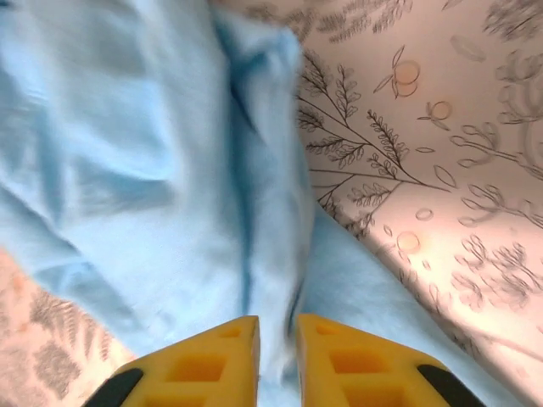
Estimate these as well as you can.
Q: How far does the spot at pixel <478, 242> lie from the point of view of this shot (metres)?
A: 0.13 metres
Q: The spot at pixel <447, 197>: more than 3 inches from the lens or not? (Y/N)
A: Y
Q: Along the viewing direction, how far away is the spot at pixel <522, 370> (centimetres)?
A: 13 centimetres
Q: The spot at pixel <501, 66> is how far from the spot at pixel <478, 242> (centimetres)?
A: 7 centimetres
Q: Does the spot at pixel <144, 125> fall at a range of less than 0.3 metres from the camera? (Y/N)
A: Y
